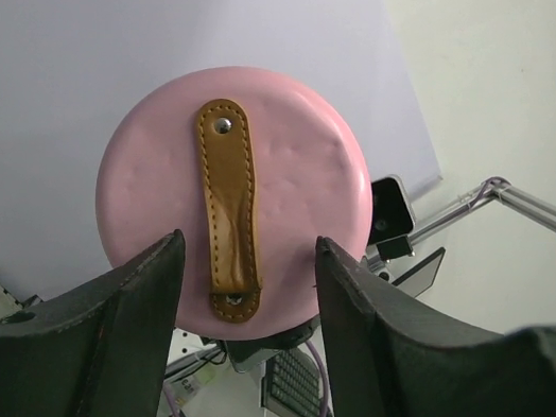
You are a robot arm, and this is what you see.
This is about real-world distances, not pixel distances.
> How far apart, point to point, are the point at (440, 329) and the point at (110, 163)?
4.8 inches
> Please determine how far apart the point at (307, 94) and the point at (223, 162) are.
1.5 inches
> Of the point at (156, 110) and the point at (440, 329), which one is farther from the camera?
The point at (156, 110)
> What's the camera depth reading for the point at (169, 225)?
5.8 inches
> is the point at (152, 54) more distant from the lens than the point at (307, 94)
Yep
> Estimate depth: the point at (110, 163).
5.8 inches
> So how far away from us is the point at (223, 162) in this picture?
5.6 inches
